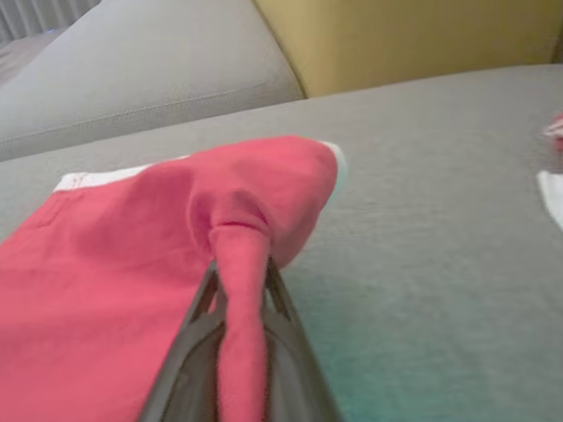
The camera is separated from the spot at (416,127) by 28.8 cm.
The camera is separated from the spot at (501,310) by 16.2 cm.
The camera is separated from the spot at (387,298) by 16.9 cm.
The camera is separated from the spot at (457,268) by 18.0 cm.
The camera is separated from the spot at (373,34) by 45.7 cm.
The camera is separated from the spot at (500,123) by 28.4 cm.
